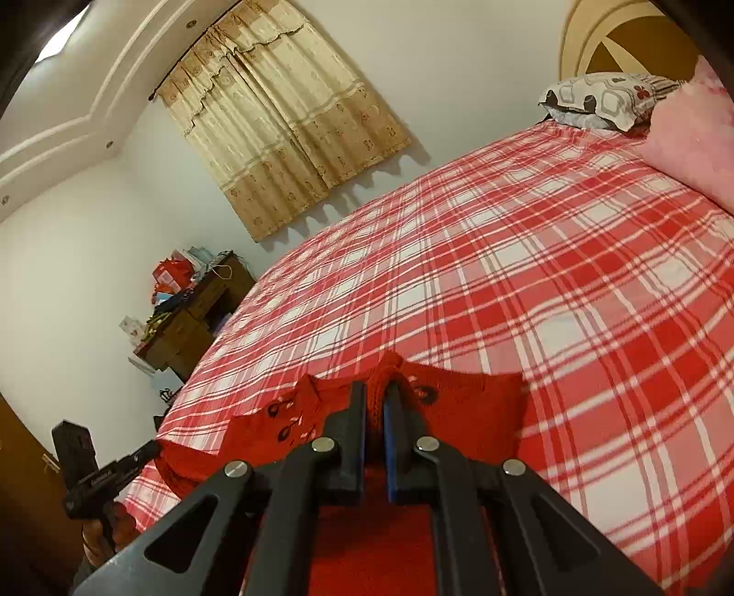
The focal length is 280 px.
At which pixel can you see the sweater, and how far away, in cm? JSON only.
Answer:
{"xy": [473, 403], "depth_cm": 21.4}

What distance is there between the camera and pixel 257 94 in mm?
1401

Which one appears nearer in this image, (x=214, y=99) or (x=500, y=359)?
(x=500, y=359)

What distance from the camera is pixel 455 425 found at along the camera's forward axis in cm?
20.7

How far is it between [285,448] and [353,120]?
188.5cm

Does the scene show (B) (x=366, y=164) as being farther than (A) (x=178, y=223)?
No

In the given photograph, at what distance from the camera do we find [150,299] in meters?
1.867

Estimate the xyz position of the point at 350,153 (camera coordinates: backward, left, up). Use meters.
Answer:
(-1.680, 0.136, 1.083)

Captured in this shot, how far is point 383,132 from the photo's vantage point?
5.115 feet

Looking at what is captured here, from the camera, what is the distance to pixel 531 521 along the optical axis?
0.042 metres

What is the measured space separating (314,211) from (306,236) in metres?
0.229

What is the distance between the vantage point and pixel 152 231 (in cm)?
200.2

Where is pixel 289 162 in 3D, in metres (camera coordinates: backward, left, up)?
(-1.732, 0.575, 1.076)

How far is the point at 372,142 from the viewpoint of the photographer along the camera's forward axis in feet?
5.299

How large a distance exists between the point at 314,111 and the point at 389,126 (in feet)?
1.719

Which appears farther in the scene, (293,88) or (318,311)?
(293,88)

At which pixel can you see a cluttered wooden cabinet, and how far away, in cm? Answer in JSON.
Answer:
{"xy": [197, 316], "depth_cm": 177.3}

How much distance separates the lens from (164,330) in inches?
58.48

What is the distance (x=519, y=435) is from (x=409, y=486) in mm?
166
